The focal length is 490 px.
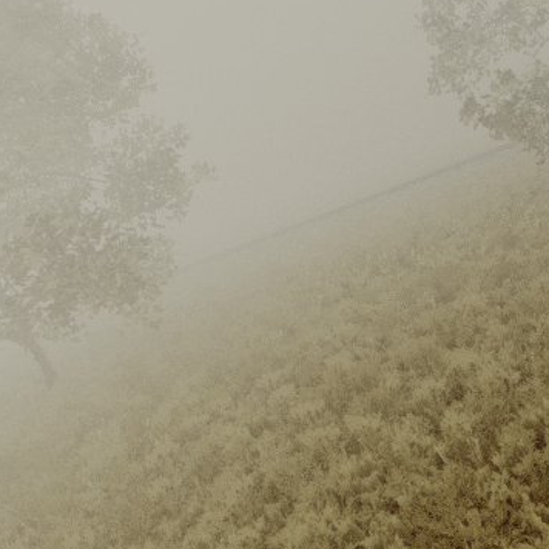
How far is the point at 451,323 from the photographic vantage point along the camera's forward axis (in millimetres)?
8572

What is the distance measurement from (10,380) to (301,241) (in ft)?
48.0

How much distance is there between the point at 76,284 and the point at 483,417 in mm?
11866

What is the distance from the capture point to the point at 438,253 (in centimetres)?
1237

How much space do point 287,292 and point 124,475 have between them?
8.38 meters

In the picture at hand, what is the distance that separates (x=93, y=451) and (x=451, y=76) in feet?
52.1

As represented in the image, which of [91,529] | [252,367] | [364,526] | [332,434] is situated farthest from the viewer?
[252,367]

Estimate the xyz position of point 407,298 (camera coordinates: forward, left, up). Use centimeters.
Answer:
(1141, -320, -56)

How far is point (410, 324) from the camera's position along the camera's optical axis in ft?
30.4

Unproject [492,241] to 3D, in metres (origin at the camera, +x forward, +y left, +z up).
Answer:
(11.58, -5.42, 0.82)

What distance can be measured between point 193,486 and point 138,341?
38.4 feet

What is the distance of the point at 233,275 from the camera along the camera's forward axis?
83.3 feet

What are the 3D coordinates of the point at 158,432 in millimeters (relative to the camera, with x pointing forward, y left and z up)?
(9816, 2117, -2952)

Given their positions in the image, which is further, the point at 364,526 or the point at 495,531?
the point at 364,526

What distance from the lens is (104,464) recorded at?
933 centimetres

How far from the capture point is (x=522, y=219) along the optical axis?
12000 millimetres

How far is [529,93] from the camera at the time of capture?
13.6m

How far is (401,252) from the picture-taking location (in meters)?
14.0

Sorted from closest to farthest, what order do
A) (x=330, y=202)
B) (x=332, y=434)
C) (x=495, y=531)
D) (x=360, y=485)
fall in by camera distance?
(x=495, y=531), (x=360, y=485), (x=332, y=434), (x=330, y=202)

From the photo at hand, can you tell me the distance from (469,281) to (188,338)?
30.9ft

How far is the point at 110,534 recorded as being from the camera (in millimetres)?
7052

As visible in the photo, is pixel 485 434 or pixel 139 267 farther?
pixel 139 267

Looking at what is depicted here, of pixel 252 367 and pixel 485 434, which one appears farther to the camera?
pixel 252 367
